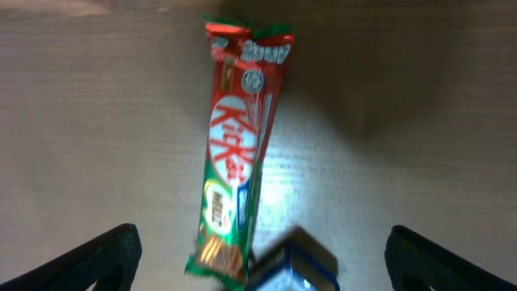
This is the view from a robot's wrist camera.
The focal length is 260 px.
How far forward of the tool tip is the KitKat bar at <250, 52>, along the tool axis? around 42 mm
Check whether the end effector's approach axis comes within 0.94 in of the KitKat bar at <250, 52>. nope
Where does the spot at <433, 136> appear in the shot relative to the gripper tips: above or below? above
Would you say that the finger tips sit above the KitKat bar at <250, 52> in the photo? nope
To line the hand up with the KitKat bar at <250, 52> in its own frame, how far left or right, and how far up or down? left: 3 mm, then up: 59 mm
